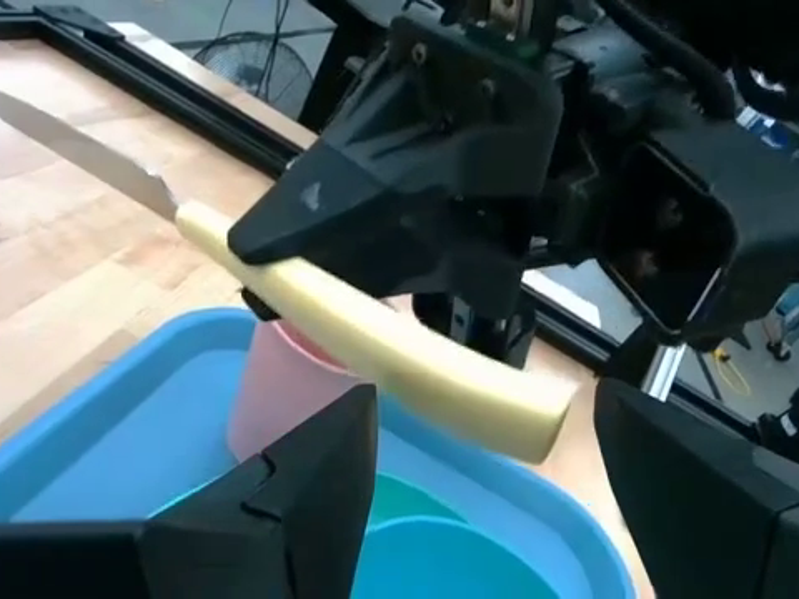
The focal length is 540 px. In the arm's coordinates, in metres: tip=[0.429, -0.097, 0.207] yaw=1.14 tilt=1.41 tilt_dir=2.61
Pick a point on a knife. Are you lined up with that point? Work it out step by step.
Knife: pixel (393, 340)
Spot straight below the gripper: below the picture
Offset right in the picture ~ -0.021 m
Offset up in the picture ~ 0.003 m
Picture right, in the arm's axes = (cos(yaw), sin(yaw)) = (cos(1.14), sin(1.14)) = (0.418, 0.909)
Picture up, in the arm's axes = (-sin(yaw), cos(yaw)) = (-0.909, 0.418)
Move = offset right * picture right + offset up * picture up = -0.021 * (0.418, 0.909) + 0.003 * (-0.909, 0.418) = (-0.012, -0.018) m
Target = tip + move = (0.429, -0.097) + (-0.012, -0.018) = (0.417, -0.115) m
Distance to move = sqrt((-0.012)**2 + (-0.018)**2) = 0.022 m
Lined up (within 0.02 m)? 0.022 >= 0.02, so no
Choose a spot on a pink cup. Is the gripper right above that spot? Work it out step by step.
Pink cup: pixel (282, 381)
Spot straight below the gripper: below the picture
Offset right in the picture ~ -0.022 m
Offset up in the picture ~ 0.120 m
Picture right, in the arm's axes = (cos(yaw), sin(yaw)) = (cos(1.14), sin(1.14)) = (0.418, 0.909)
Picture up, in the arm's axes = (-sin(yaw), cos(yaw)) = (-0.909, 0.418)
Move = offset right * picture right + offset up * picture up = -0.022 * (0.418, 0.909) + 0.120 * (-0.909, 0.418) = (-0.118, 0.030) m
Target = tip + move = (0.429, -0.097) + (-0.118, 0.030) = (0.311, -0.067) m
Distance to move = sqrt((-0.118)**2 + 0.030**2) = 0.122 m
Lined up (within 0.02 m)? 0.122 >= 0.02, so no
